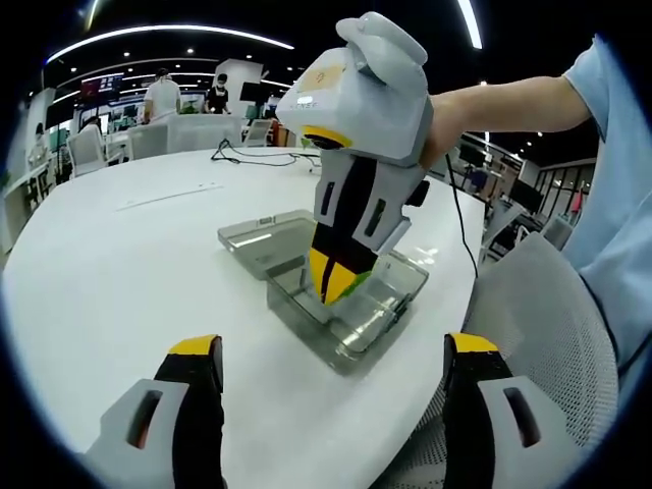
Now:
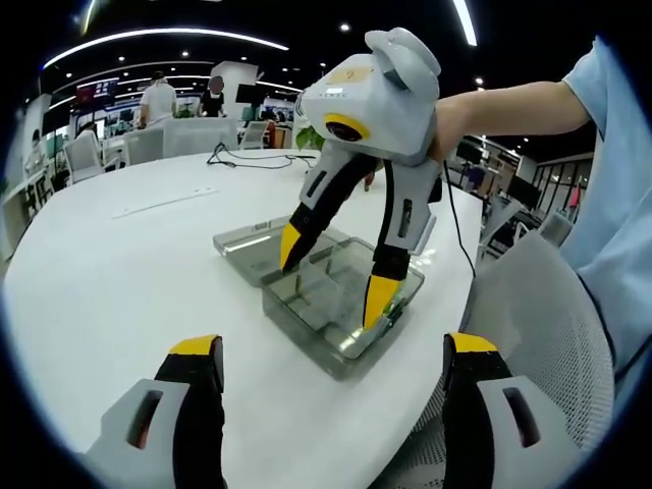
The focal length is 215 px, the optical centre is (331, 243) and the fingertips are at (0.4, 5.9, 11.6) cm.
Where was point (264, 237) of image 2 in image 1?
[270, 233]
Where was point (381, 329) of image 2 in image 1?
[385, 324]
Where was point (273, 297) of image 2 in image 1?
[279, 290]
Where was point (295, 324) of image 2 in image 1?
[301, 317]
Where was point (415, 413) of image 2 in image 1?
[418, 410]
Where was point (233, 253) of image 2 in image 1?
[239, 248]
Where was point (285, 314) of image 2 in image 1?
[291, 307]
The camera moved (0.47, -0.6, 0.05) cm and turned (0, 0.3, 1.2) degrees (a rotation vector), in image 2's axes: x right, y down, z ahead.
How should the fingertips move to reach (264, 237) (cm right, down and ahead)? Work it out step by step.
In image 1: (270, 233)
Lens distortion: small
Corrected for the turn = (270, 233) rotated by (0, -0.3, -1.2) degrees = (269, 234)
Parallax in x = 269 - 264 = 5 px, too small to triangulate
Depth by eye ≈ 29.4 cm
Right of the camera ≈ -9.5 cm
Down from the camera ≈ -0.7 cm
From the fingertips = (right, down, depth) - fingertips = (-9.5, -0.7, 29.4) - (0.4, 5.9, 11.6) = (-9.9, -6.6, 17.8) cm
Is that point where the fingertips would close? no
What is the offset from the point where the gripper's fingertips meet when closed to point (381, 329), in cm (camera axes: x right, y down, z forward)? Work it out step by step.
In image 1: (385, 324)
Lens distortion: small
Corrected for the turn = (385, 324) rotated by (0, -0.3, -1.2) degrees = (385, 323)
Parallax in y = 323 - 329 = -6 px, too small to triangulate
Depth by eye ≈ 16.9 cm
Right of the camera ≈ 4.3 cm
Down from the camera ≈ 7.4 cm
From the fingertips = (right, down, depth) - fingertips = (4.3, 7.4, 16.9) - (0.4, 5.9, 11.6) = (3.9, 1.5, 5.3) cm
Is that point where the fingertips would close? no
